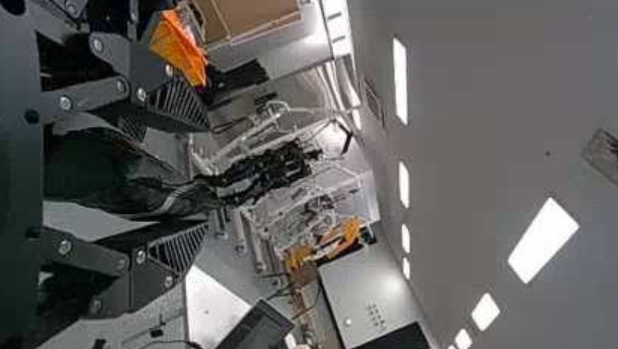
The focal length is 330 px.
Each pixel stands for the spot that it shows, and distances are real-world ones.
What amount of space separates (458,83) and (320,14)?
108.39 inches

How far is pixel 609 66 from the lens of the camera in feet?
5.07

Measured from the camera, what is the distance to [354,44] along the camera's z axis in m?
5.50

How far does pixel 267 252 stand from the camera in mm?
5136

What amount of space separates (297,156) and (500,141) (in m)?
1.81

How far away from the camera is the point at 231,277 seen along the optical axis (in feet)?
11.21

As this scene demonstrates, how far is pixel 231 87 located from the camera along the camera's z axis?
5139 millimetres

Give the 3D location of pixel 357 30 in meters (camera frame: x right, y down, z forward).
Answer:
(0.766, -2.260, 5.067)

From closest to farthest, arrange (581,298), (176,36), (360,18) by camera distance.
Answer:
(176,36)
(581,298)
(360,18)

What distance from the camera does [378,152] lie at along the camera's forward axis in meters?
6.45

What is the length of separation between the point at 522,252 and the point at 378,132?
3.45 m

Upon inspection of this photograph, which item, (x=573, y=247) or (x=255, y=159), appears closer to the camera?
(x=573, y=247)

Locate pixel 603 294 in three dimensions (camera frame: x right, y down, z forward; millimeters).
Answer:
(2042, 832, 2202)

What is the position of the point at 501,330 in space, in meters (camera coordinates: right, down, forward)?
(2.528, 2.048, 4.187)

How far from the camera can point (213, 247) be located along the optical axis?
326.4 centimetres

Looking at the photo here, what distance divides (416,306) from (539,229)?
6390 millimetres

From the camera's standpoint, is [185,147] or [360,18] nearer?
[185,147]

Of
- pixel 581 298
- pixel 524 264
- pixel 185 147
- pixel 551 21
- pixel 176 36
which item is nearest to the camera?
pixel 176 36

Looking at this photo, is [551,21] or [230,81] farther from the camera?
[230,81]

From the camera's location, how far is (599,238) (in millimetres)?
2034

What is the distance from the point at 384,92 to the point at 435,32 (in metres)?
2.02

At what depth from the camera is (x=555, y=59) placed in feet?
5.96

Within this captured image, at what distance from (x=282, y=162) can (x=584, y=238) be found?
2466 millimetres
